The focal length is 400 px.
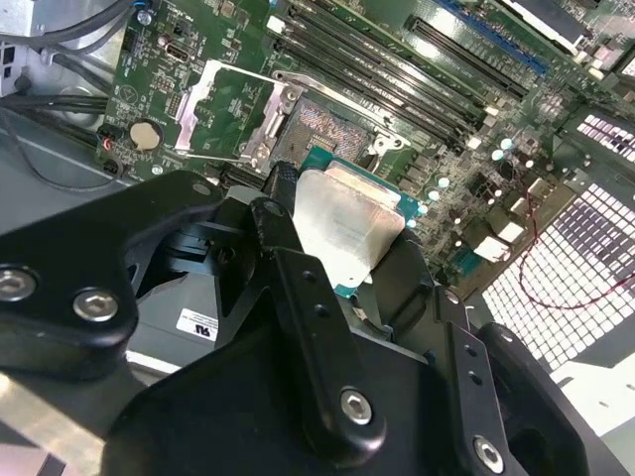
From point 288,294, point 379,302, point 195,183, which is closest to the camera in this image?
point 288,294

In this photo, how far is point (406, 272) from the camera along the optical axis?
13.3 cm

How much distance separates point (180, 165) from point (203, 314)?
119 millimetres

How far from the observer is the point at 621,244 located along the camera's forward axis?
8.78 inches

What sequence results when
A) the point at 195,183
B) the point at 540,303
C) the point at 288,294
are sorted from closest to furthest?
the point at 288,294 → the point at 195,183 → the point at 540,303

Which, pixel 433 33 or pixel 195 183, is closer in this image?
pixel 195 183

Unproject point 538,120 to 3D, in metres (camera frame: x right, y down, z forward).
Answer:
(0.155, -0.081, 0.272)

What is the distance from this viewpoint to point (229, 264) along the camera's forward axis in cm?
10.8

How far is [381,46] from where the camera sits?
0.796 feet

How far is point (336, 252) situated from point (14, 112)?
280 mm

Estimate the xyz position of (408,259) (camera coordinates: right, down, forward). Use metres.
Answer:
(0.032, 0.008, 0.135)

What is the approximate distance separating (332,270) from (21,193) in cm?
20.8

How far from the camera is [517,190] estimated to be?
294mm

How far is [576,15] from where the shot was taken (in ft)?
0.777

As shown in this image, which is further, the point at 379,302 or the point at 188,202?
the point at 379,302

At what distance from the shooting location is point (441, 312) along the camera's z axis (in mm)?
109

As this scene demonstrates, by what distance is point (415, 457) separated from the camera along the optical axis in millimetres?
67

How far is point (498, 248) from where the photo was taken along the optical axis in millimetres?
296

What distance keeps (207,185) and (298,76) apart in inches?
6.93

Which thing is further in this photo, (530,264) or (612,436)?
(612,436)

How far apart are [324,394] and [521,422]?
6.5 centimetres

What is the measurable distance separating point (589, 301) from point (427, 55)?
17.8 centimetres

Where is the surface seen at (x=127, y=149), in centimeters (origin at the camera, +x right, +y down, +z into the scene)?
(-13.7, -6.3, 28.5)
